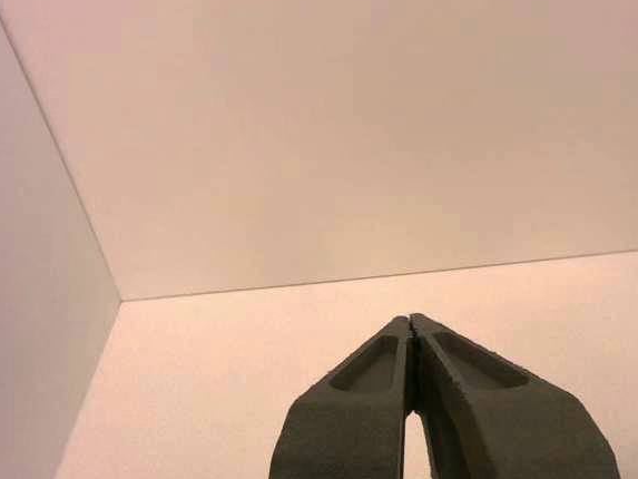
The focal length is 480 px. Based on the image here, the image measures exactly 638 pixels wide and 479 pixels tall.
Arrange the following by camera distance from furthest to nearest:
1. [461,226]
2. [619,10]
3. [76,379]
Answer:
[461,226] → [76,379] → [619,10]

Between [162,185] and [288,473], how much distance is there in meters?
0.566

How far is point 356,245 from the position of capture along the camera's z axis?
0.660 m

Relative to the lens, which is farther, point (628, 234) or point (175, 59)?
point (628, 234)

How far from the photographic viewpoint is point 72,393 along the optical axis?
0.562 m

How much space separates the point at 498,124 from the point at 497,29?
0.358 ft

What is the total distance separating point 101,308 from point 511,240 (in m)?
0.555

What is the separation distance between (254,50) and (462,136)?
25.6cm

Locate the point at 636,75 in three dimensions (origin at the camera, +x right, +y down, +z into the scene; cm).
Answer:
(37.5, -19.6, 53.2)

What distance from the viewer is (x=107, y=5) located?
48.9 cm

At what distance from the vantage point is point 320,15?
493mm

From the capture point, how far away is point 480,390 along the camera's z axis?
84 mm

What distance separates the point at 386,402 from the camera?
0.083 m

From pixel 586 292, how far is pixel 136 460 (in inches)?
23.34

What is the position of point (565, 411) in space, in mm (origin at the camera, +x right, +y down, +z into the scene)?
(40, 28, 74)

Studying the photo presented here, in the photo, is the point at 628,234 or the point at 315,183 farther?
the point at 628,234

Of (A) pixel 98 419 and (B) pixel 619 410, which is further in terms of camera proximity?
(A) pixel 98 419

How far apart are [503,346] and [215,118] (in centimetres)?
43.5

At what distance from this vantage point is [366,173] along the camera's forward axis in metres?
0.596

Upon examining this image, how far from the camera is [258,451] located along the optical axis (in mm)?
504

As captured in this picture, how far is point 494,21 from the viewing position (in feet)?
1.632

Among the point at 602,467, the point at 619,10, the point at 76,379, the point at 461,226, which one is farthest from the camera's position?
the point at 461,226

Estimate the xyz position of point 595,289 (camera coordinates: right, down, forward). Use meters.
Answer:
(0.390, 0.070, 0.638)
